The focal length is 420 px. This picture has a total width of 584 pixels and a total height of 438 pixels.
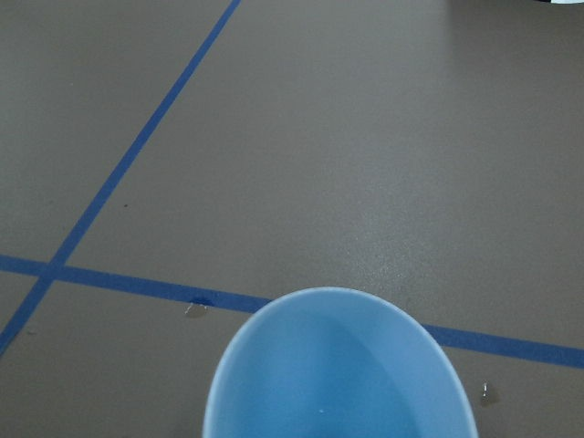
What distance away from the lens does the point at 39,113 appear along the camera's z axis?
1.148ft

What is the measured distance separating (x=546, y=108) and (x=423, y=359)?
0.271 meters

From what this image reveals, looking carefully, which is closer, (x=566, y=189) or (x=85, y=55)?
(x=566, y=189)

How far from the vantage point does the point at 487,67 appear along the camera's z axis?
36.4 centimetres

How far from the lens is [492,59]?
37.1cm

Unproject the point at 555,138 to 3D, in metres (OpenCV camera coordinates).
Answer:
(0.189, -0.057, 0.302)

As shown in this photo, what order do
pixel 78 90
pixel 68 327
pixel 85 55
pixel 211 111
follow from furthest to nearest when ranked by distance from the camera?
pixel 85 55, pixel 78 90, pixel 211 111, pixel 68 327

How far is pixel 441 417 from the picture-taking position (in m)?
0.136

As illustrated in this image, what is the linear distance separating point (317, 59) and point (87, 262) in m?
0.259

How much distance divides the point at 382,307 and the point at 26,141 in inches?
12.25

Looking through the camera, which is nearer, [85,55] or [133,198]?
[133,198]

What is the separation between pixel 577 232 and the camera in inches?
9.80

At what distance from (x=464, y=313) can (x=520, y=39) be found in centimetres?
30.0

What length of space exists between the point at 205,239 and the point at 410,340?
14.9 cm

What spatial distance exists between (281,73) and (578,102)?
0.240 meters

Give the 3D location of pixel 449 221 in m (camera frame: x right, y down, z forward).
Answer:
(0.097, 0.002, 0.259)

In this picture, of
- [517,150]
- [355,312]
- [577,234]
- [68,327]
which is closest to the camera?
[355,312]

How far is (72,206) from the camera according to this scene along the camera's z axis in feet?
0.922

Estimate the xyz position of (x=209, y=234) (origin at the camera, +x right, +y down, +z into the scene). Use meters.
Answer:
(-0.051, 0.011, 0.261)

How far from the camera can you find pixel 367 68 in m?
0.370

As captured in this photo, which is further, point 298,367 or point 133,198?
point 133,198

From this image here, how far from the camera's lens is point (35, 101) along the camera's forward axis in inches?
14.20

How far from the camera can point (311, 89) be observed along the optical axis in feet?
1.159
